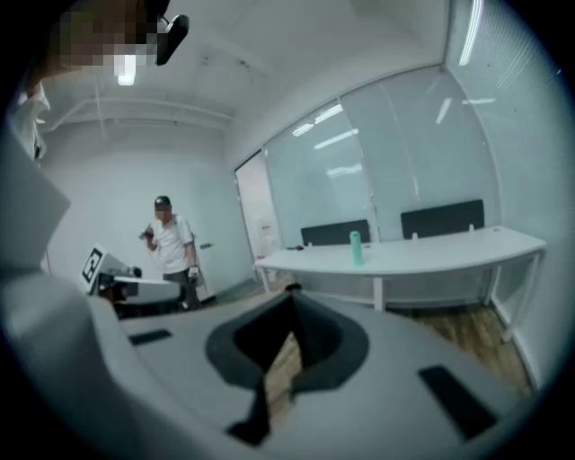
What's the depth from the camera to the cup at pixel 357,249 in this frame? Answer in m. From the viewpoint of this photo, the cup at pixel 357,249 is 0.82 metres away.
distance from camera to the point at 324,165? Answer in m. The photo places the point at 324,165 at a depth of 1.42 metres.
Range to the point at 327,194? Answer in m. The z-distance from the camera to the point at 327,194 is 1.46 metres.
